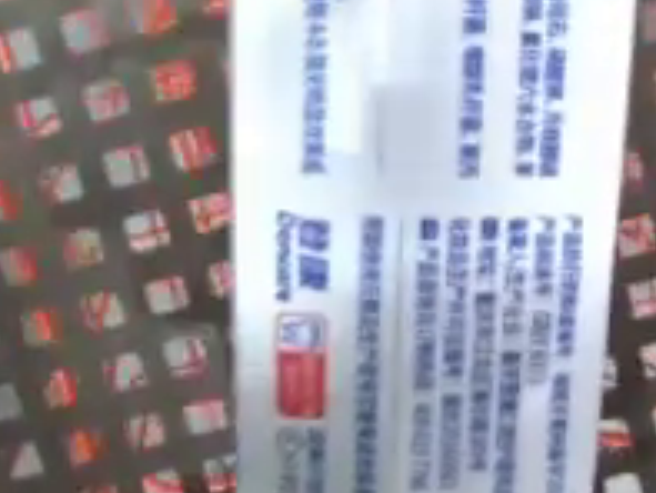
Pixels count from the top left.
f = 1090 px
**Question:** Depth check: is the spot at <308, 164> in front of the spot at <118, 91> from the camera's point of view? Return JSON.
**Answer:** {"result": true}

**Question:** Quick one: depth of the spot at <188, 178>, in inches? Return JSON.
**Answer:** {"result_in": 7.0}

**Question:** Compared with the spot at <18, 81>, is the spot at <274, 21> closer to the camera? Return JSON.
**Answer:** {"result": true}

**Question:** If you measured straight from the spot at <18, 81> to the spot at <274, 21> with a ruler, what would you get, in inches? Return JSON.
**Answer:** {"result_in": 3.1}

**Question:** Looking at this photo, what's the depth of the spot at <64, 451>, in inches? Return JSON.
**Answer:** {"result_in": 7.4}

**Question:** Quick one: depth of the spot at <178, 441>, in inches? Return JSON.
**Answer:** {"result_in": 7.4}

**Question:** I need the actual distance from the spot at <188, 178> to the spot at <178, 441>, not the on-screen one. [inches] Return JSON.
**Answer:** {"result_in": 1.8}

